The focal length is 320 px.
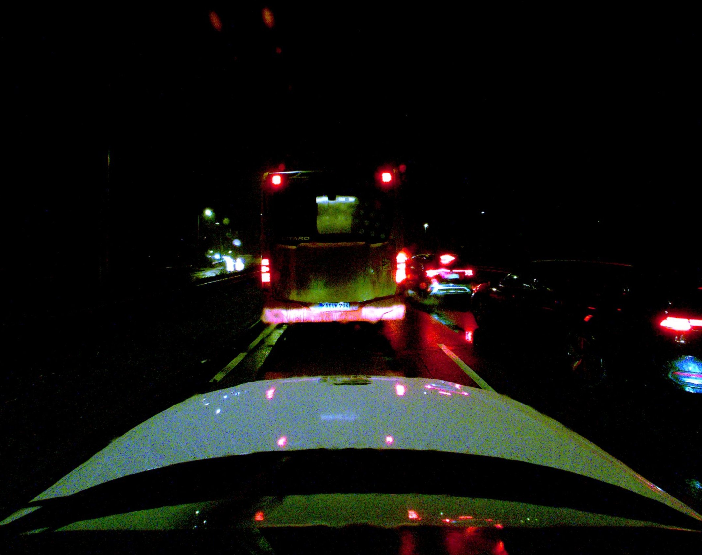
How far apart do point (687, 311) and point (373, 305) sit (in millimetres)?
3690

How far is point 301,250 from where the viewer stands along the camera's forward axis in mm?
5439

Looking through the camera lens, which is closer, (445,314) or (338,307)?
(338,307)

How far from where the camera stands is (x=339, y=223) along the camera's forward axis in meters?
5.45

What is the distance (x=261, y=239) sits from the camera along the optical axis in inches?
211

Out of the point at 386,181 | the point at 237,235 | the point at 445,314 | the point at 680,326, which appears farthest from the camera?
the point at 237,235

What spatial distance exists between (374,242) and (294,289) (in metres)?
1.60

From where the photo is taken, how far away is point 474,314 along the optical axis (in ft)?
23.4

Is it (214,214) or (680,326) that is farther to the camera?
(214,214)

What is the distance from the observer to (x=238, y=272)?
13.1 metres

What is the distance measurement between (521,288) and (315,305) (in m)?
3.39

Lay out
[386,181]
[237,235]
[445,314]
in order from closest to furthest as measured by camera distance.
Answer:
1. [386,181]
2. [445,314]
3. [237,235]

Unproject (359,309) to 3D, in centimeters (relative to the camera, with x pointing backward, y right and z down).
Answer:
(-554, 14, 55)

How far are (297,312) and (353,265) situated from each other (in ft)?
4.14

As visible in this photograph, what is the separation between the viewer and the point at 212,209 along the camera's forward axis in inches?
2458

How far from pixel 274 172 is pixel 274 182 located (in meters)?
0.19

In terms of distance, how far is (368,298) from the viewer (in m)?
5.55

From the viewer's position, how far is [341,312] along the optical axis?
5536mm

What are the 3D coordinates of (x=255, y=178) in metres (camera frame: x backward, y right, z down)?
(-5.30, -1.64, -1.67)

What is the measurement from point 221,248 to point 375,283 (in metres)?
60.2

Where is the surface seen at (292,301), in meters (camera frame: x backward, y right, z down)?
(-5.52, -1.01, 0.40)

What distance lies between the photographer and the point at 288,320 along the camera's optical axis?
5.53m
